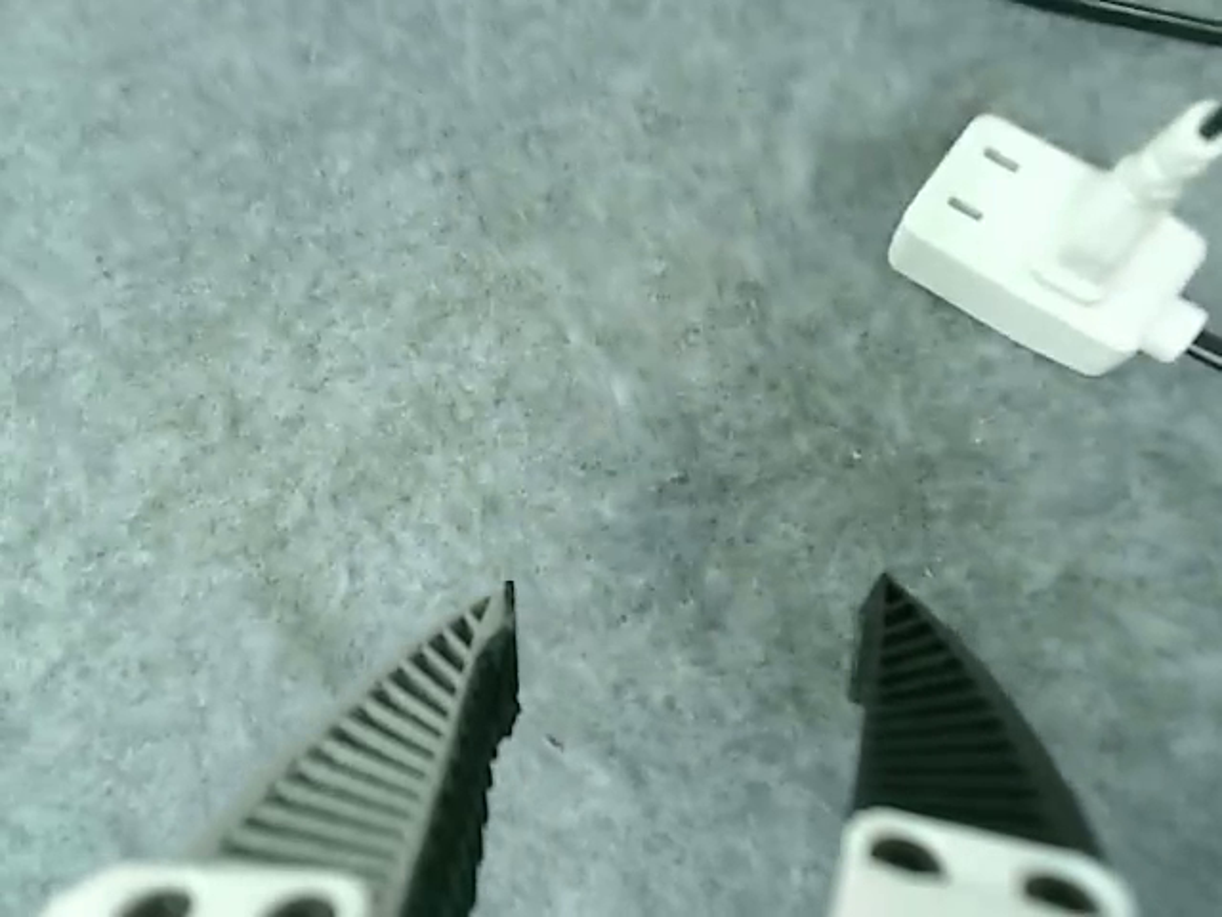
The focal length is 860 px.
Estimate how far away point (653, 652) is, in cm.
18.0
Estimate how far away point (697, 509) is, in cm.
18.4
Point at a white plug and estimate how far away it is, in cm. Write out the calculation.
Location: (1054, 249)
Endpoints: (1053, 146), (1064, 363)
Size in pixels = √((1064 − 1053)² + (363 − 146)²) = 217 px
Actual size ≈ 4.1 cm
Distance from the camera = focal length × actual size / size in pixels = 860 × 4.1 / 217 = 16.2 cm
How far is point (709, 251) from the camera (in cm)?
19.6
